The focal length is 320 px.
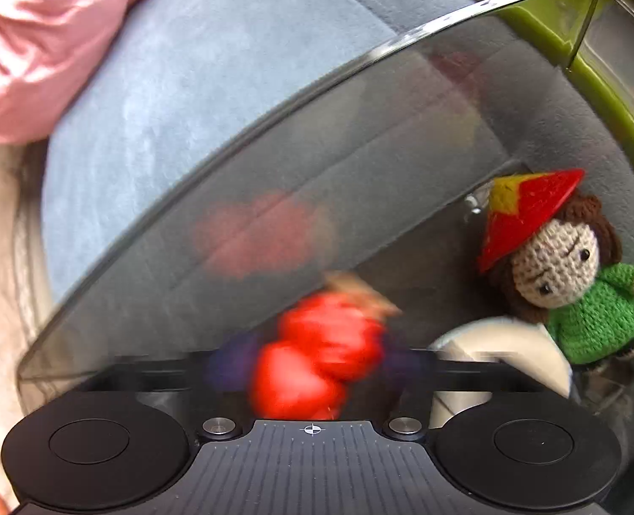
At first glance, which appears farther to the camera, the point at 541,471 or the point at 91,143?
the point at 91,143

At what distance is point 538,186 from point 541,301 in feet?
0.173

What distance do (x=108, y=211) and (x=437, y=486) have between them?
0.328 meters

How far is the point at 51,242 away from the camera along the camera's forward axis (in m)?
0.292

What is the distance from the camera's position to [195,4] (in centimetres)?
29.0

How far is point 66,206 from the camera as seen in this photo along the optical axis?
0.290 meters

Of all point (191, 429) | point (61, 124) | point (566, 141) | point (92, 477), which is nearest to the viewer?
point (92, 477)

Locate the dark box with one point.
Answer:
(268, 181)

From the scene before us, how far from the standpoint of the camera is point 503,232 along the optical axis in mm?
126

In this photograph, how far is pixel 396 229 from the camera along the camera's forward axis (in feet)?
0.595

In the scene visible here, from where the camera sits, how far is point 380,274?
180 mm

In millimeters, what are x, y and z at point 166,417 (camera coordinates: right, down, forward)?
(-35, 37, 61)

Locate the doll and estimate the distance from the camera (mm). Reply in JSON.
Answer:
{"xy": [565, 269], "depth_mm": 104}

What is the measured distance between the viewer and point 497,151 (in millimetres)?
168

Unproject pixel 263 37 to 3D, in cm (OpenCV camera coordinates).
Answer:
(-4.9, -20.4, 23.9)

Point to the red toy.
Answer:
(311, 359)

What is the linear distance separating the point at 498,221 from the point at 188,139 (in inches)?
9.49

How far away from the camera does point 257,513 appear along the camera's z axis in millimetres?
39

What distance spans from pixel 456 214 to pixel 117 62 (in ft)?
1.544

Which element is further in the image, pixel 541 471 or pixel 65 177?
pixel 65 177
